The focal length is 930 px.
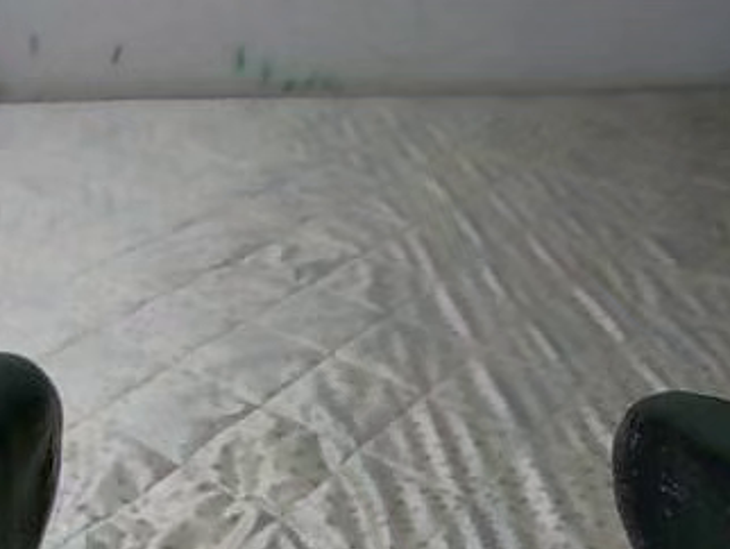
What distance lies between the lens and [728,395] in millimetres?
801

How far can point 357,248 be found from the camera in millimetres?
989

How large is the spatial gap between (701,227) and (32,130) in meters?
0.86

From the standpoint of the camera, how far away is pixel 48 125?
1.25 meters

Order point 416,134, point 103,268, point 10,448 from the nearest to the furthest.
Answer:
1. point 10,448
2. point 103,268
3. point 416,134

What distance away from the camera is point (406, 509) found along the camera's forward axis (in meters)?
0.64

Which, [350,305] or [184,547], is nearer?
[184,547]

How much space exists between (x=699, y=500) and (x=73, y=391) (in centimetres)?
71.3

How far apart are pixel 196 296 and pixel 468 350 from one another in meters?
0.27

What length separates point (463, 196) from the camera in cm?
112.8

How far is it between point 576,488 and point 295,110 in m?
0.83

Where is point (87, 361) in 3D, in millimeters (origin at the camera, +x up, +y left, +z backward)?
(-75, 242, -777)

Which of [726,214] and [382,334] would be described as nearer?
[382,334]

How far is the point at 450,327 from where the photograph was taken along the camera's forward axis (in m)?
0.86

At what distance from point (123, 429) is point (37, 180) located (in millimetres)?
504

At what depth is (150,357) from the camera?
2.590ft

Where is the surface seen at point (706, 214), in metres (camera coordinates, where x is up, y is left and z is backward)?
(0.068, -0.399, -1.129)

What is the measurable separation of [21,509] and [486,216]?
101.0cm

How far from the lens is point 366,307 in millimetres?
885

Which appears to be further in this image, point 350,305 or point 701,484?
point 350,305

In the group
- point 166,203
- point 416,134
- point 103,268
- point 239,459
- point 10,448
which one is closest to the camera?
point 10,448

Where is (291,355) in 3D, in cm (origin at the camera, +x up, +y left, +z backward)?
(-7.1, 6.6, -80.2)

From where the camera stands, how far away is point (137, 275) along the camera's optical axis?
91.2 centimetres
